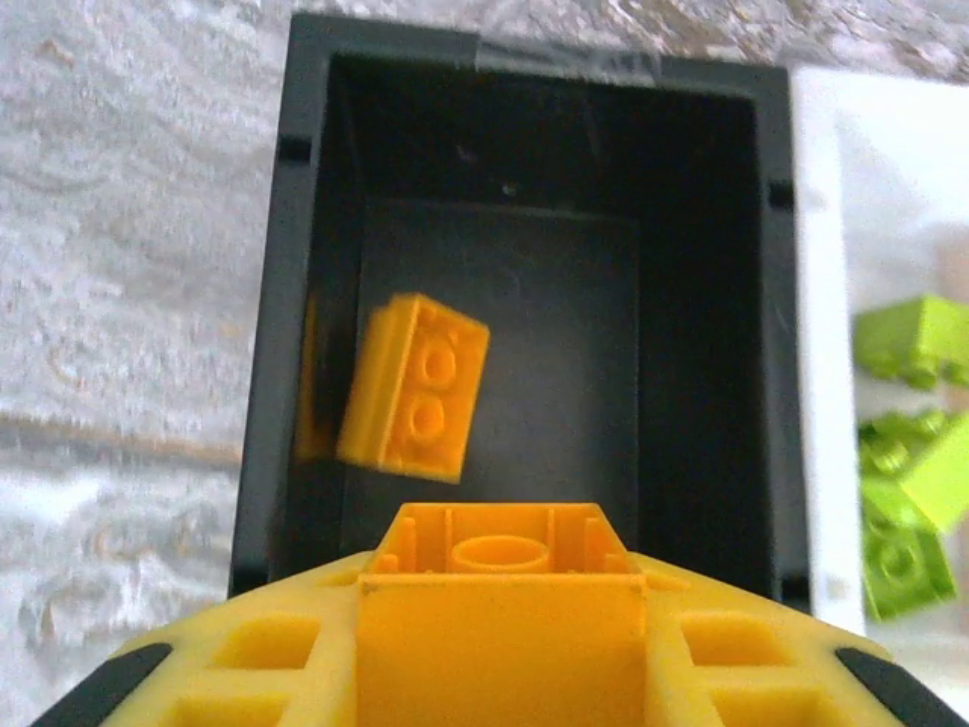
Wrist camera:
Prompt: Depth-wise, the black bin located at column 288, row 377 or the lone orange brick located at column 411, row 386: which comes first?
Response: black bin

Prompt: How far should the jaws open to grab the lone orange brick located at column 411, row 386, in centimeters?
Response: 3.7

